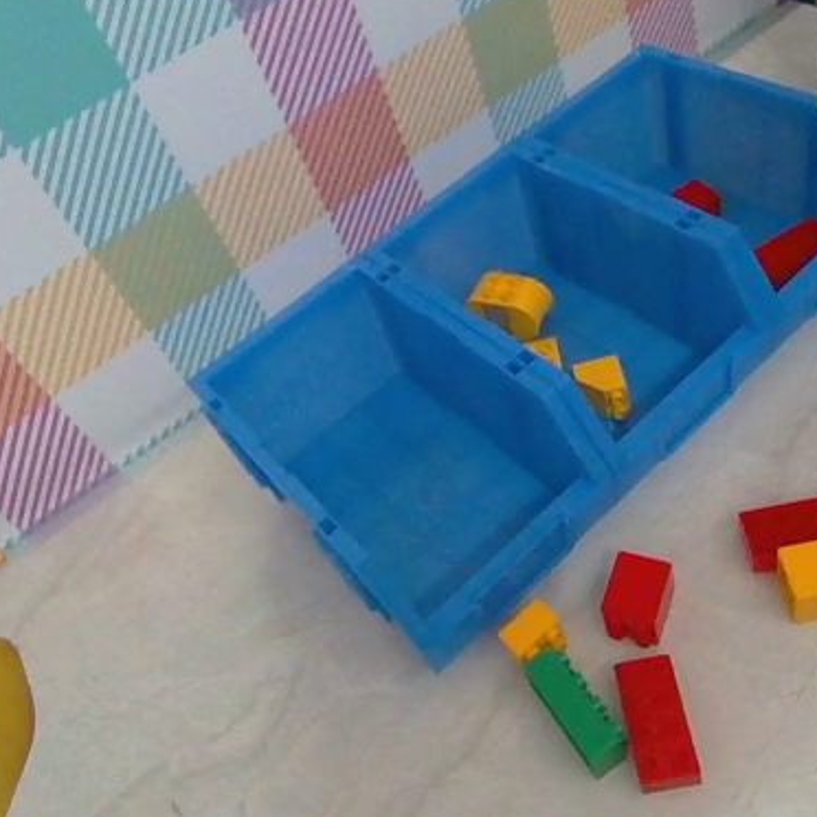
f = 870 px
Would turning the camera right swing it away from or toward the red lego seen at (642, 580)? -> Toward
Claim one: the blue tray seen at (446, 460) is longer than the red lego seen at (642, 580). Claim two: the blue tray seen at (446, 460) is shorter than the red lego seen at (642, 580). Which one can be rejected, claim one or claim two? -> Claim two
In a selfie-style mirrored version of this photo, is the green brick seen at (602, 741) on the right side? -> No
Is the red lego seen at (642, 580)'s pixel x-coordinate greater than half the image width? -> Yes
